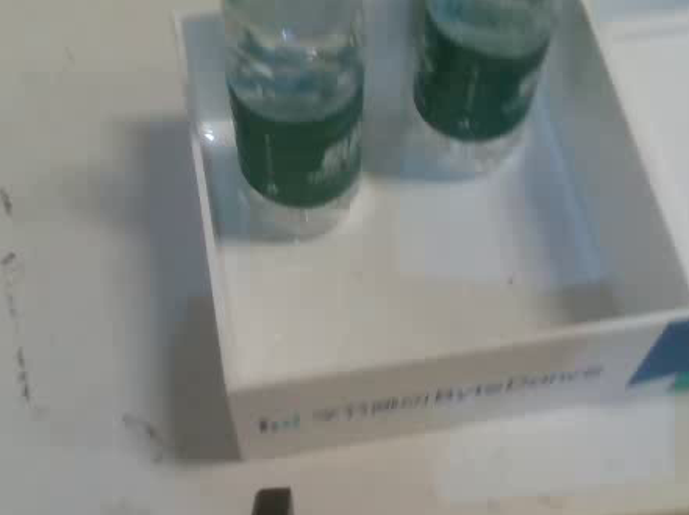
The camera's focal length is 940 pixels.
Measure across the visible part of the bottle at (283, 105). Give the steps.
Real span ≈ 5.7 cm
Opposite edges: (232, 105), (363, 105)
Span in the image = 363 − 232 = 131 px
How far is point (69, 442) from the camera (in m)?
0.436
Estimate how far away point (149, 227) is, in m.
0.490
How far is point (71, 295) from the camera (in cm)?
47.1
